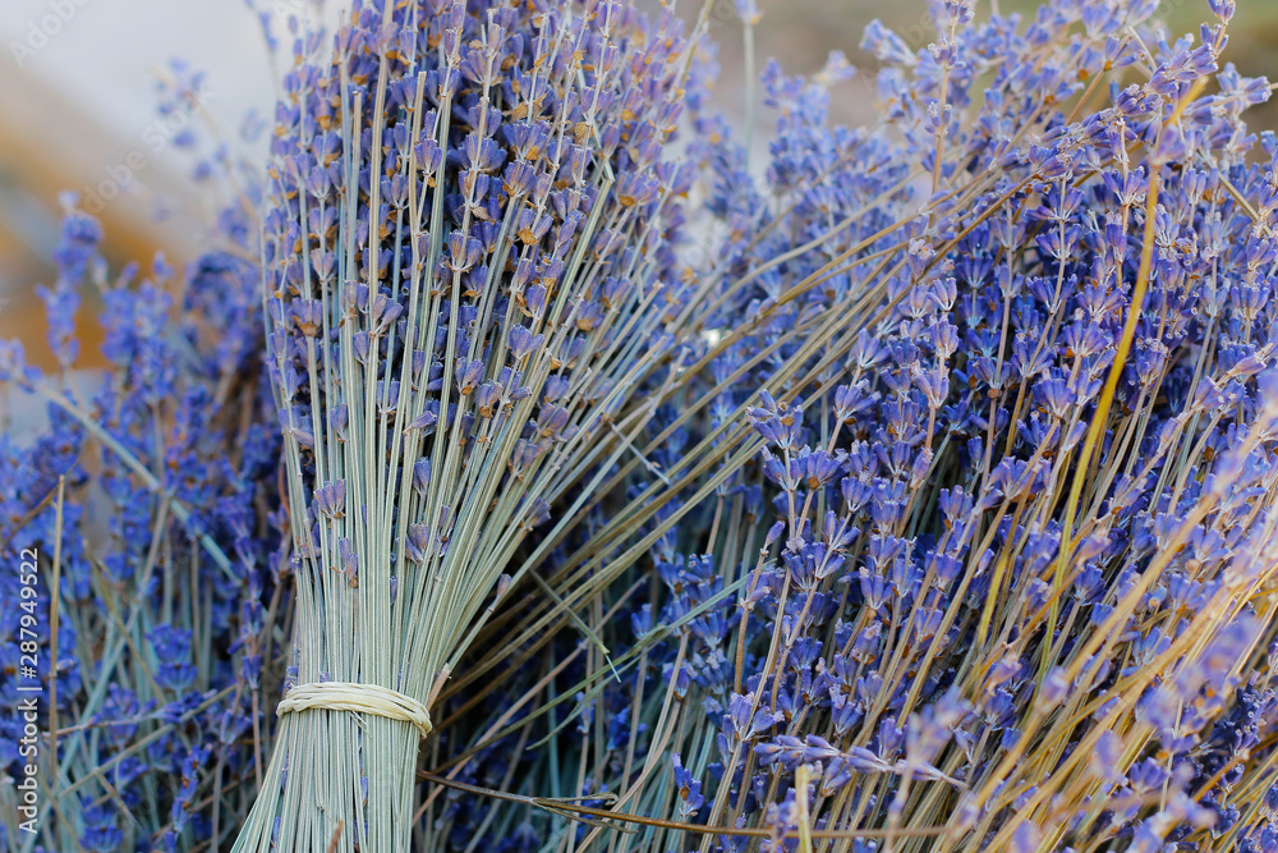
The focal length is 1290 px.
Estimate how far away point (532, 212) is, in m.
0.352
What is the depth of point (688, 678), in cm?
36.5
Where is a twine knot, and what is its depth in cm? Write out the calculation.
Location: (358, 702)
Edges: (288, 693), (430, 712)
Size in pixels = sqrt((430 - 288)^2 + (712 - 693)^2) = 143 px
Real size: about 3.7 cm
Depth = focal length * real size / size in pixels = 1290 * 3.7 / 143 = 33.4 cm
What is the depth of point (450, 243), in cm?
34.4
